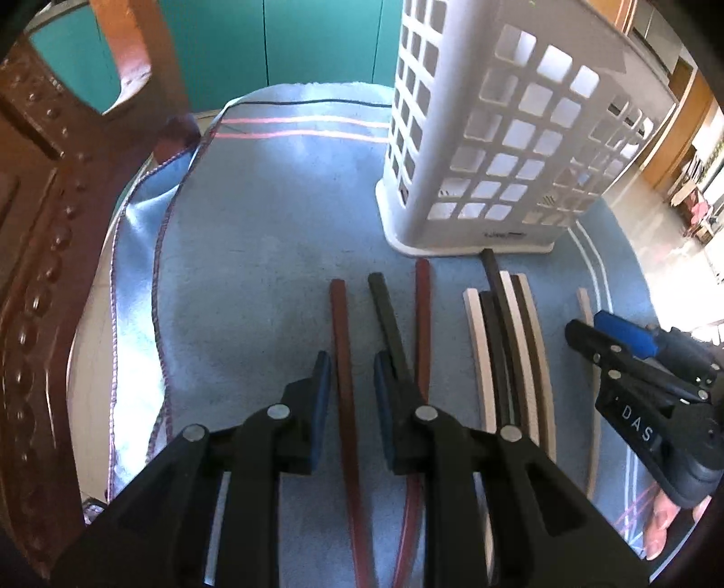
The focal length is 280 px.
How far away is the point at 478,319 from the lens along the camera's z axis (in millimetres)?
134

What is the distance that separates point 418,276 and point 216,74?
117.7cm

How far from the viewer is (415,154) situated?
0.10 metres

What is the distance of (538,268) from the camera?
15.5cm

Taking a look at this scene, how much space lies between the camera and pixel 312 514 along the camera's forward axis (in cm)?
8.9

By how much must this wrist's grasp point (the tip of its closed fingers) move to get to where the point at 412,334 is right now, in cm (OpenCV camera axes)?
(3.0, -1.3, 0.1)

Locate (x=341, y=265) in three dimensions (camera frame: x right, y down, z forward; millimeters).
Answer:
(-5, -13, 144)

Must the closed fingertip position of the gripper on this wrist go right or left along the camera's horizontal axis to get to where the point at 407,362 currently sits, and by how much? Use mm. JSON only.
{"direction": "right", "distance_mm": 27}

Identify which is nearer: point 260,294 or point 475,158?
point 475,158

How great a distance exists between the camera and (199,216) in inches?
5.14

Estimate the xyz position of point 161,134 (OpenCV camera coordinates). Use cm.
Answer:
(-12.0, -9.9, 12.6)

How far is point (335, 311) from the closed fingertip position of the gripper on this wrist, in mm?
25

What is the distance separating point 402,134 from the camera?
115 mm

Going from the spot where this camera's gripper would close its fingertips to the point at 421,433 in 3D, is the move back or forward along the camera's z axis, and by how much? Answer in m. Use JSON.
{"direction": "back", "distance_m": 0.060}

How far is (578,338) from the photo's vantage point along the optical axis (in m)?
0.12

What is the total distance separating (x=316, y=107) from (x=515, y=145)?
155 mm

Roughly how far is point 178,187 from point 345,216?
0.10m

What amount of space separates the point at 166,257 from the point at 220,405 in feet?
0.24

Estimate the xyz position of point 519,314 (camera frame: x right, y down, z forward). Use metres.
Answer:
(0.095, 0.014, 0.136)

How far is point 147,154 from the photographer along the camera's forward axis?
0.359 ft

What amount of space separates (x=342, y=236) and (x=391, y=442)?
0.364ft

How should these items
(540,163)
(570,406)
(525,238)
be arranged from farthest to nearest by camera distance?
(525,238) > (570,406) > (540,163)

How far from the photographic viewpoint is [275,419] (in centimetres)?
7.1

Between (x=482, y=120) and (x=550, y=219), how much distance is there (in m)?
0.10

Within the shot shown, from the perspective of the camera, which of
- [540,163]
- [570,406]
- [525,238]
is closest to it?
[540,163]

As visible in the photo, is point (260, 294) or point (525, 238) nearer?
point (260, 294)

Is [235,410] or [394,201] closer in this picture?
[235,410]
